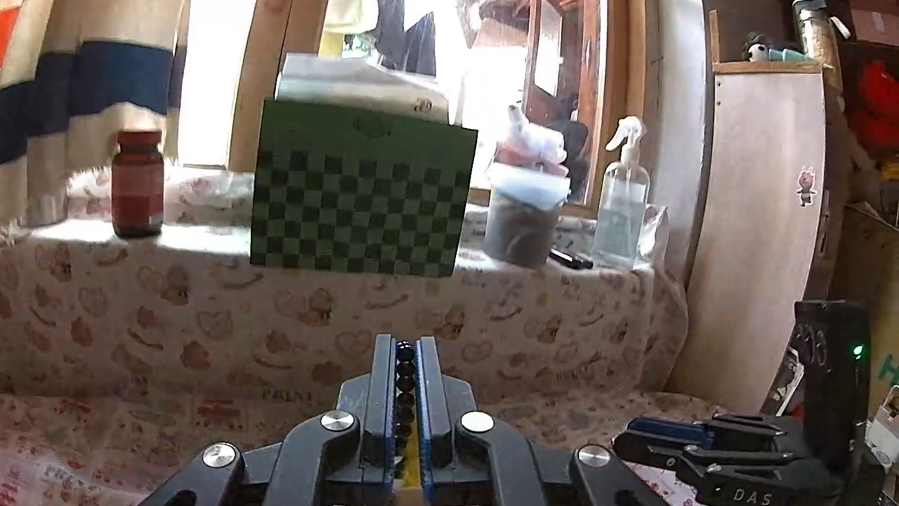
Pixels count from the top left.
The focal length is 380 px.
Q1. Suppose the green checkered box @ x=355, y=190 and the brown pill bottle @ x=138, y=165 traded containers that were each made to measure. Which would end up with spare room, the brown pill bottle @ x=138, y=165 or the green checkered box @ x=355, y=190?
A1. The brown pill bottle.

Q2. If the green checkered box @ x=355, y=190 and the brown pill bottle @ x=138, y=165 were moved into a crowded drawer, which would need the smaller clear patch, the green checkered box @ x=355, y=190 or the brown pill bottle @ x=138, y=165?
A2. The brown pill bottle.

